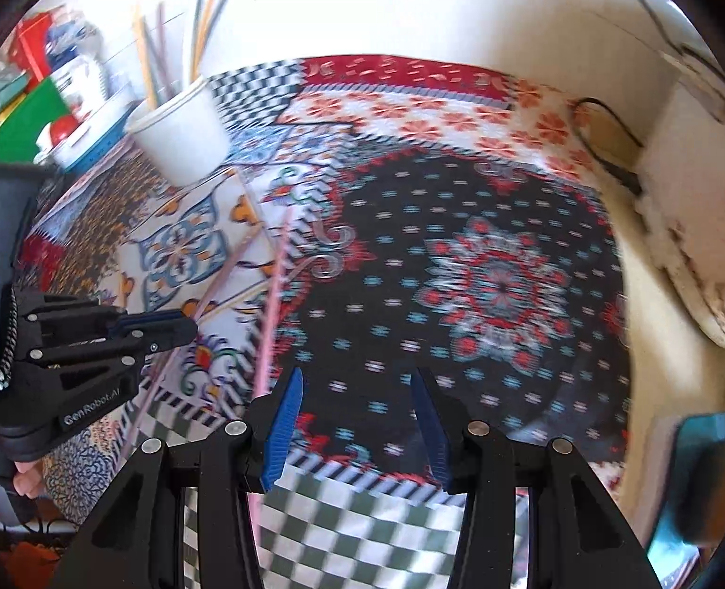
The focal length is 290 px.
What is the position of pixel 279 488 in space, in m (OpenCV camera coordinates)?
(-0.044, 0.106, 0.128)

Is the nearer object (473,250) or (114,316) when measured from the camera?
(114,316)

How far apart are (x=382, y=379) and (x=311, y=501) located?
79 mm

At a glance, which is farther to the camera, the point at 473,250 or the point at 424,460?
the point at 473,250

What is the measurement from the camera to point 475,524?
42mm

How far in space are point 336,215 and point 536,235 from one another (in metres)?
0.148

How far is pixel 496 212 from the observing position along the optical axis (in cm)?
19.5

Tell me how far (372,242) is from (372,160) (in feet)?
0.285

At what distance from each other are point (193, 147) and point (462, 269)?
9.83 inches

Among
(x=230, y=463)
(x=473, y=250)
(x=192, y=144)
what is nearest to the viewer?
(x=230, y=463)

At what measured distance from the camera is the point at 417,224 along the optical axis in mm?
194

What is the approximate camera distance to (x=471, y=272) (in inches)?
6.90

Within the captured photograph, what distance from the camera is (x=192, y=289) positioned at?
0.612ft

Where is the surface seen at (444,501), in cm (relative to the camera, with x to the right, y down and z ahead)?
(4.4, 10.8, 11.9)

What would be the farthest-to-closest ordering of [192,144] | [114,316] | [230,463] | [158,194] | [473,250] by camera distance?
[158,194] > [192,144] > [473,250] > [114,316] > [230,463]

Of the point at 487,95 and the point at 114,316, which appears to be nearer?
the point at 114,316

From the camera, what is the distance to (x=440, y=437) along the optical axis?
7.5 centimetres

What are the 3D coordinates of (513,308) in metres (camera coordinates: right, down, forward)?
(0.093, 0.008, 0.162)

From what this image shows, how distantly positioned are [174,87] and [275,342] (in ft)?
0.916

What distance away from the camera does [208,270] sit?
0.632 feet

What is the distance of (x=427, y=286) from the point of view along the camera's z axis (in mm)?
173

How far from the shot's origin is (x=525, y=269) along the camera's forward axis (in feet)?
0.568

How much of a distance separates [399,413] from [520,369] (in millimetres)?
74
